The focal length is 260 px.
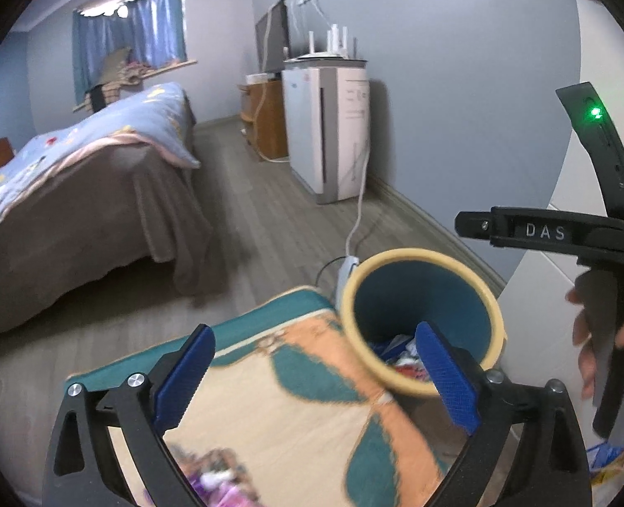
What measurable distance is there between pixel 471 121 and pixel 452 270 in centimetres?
46.3

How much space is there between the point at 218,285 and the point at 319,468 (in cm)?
63.1

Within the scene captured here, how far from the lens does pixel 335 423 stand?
251mm

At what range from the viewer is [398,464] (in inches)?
7.89

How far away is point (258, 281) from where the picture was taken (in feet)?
2.48

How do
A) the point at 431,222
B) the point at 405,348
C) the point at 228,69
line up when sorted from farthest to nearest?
the point at 228,69
the point at 431,222
the point at 405,348

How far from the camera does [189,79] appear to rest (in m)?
2.17

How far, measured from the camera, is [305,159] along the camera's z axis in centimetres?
104.0

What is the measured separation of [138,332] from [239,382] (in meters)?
0.53

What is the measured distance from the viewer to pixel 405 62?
651 millimetres

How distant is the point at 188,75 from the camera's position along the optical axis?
2.14 m

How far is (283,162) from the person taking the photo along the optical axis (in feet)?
4.80

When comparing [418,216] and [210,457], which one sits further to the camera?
[418,216]

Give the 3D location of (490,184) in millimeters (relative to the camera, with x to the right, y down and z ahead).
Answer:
(491, -191, 561)

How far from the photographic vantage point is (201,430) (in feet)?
0.81

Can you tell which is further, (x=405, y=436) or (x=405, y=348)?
(x=405, y=348)

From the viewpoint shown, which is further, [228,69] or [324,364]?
[228,69]

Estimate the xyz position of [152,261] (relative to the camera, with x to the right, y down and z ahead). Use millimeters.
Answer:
(-611, 30, 843)

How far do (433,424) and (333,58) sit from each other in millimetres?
1122

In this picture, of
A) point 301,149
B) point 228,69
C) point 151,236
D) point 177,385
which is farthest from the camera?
point 228,69

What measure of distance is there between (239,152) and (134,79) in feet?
6.17

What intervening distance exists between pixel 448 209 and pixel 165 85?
1.85 m

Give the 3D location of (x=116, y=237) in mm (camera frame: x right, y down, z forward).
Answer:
(-546, -44, 559)
